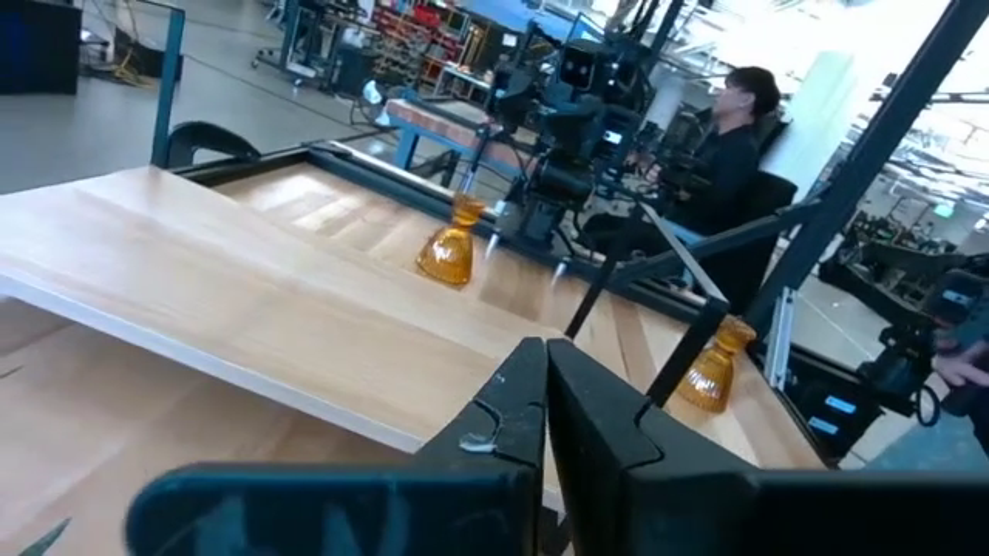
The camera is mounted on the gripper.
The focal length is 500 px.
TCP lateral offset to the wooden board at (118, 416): Left: 210 millimeters
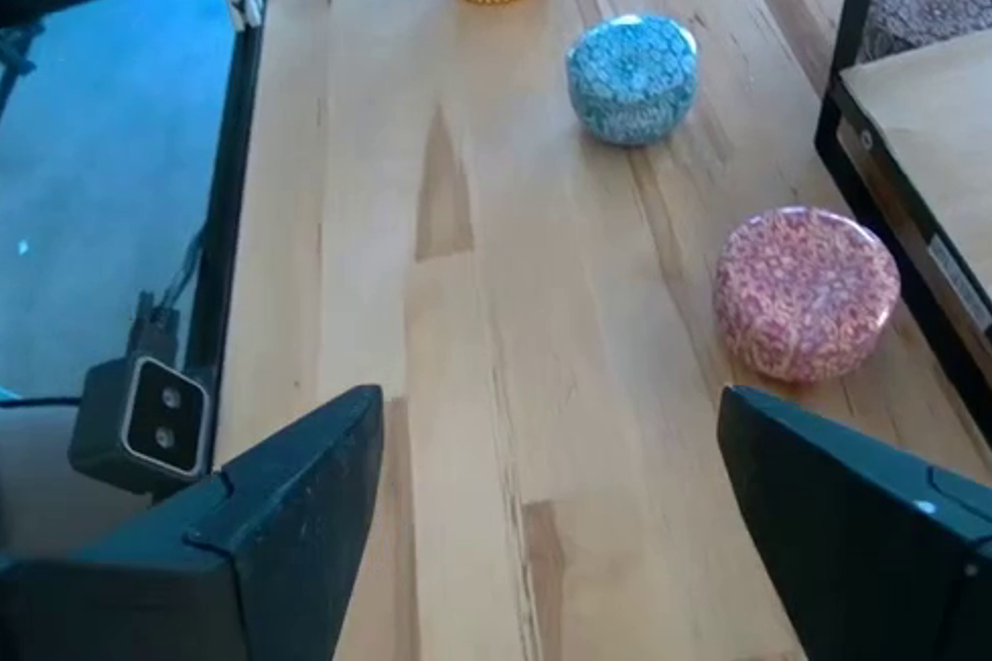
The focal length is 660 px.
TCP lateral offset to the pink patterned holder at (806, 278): Right: 100 millimeters
